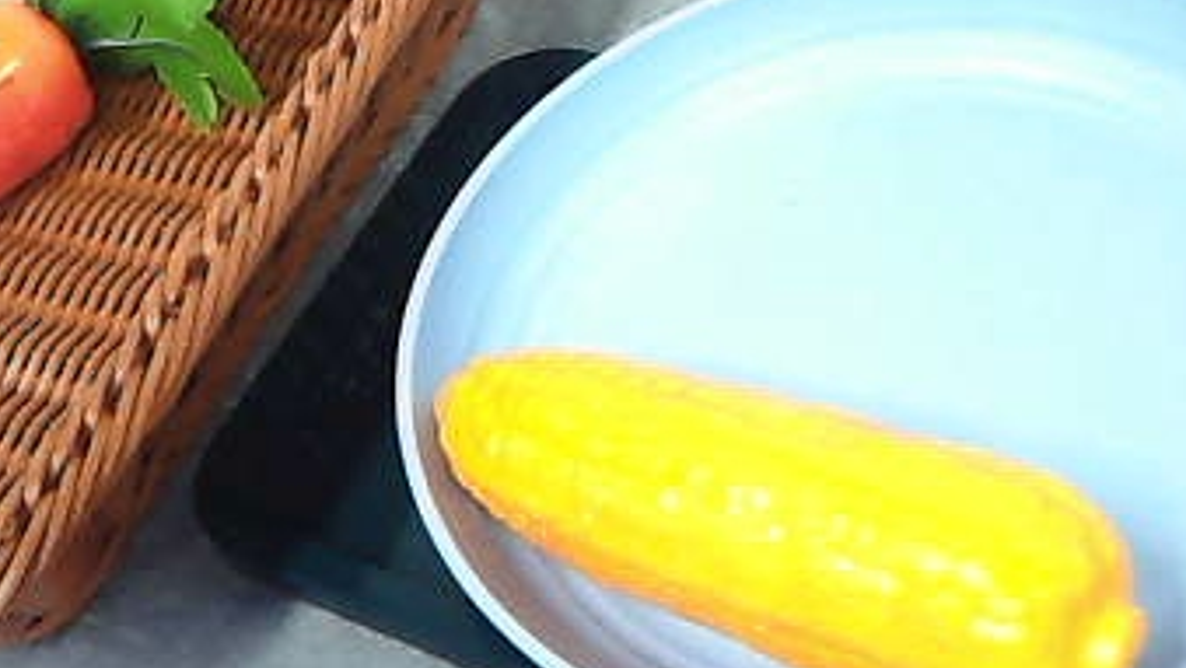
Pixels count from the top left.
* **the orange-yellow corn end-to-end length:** 130 millimetres.
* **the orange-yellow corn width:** 42 millimetres.
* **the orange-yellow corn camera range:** 245 millimetres.
